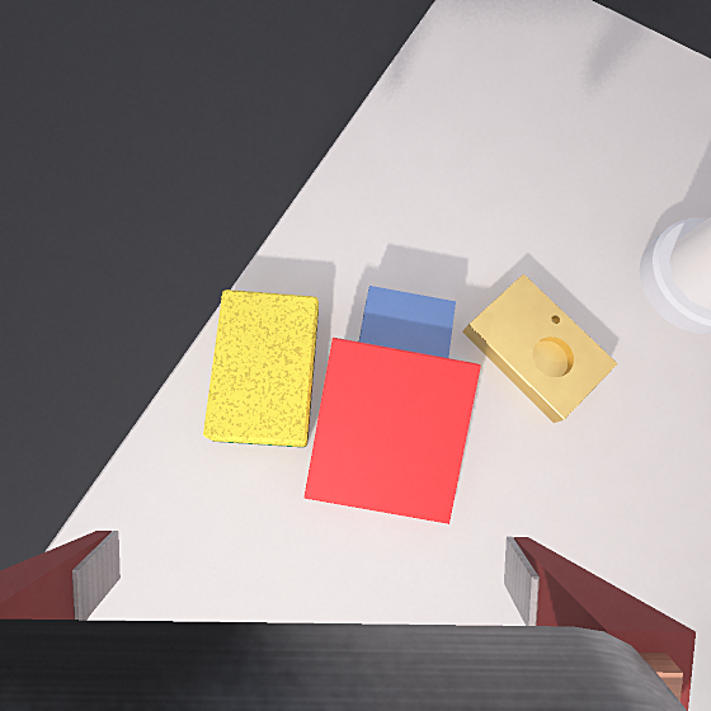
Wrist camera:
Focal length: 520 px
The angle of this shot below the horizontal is 74°.
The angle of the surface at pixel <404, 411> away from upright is 70°.
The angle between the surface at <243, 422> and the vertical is 90°.
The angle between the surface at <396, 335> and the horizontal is 0°.
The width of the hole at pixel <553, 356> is 3.0 centimetres.
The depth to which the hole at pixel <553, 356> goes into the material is 1.0 centimetres.
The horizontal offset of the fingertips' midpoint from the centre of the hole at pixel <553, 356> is 19.9 centimetres.
